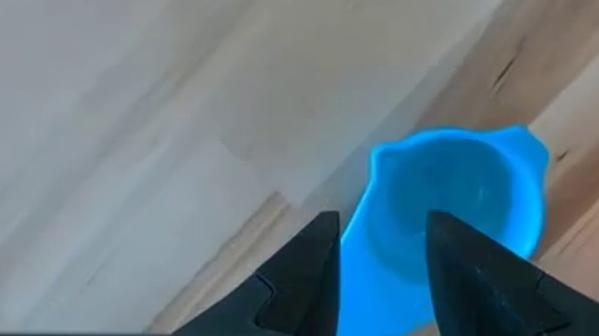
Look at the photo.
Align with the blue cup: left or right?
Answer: Right.
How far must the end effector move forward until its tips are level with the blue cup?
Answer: 6.9 cm.
